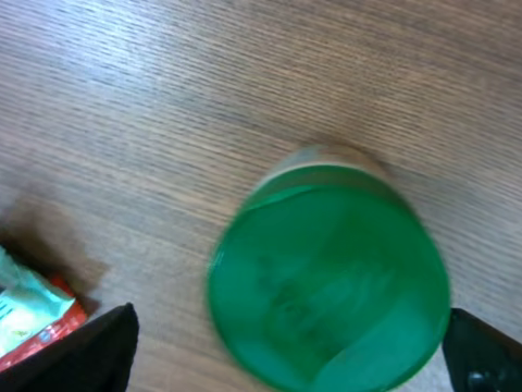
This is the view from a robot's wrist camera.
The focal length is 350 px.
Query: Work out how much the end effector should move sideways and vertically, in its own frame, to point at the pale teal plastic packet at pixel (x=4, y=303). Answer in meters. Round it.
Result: 0.14 meters to the left, 0.05 meters down.
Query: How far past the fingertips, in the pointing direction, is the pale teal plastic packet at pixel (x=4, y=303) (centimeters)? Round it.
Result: About 6 centimeters.
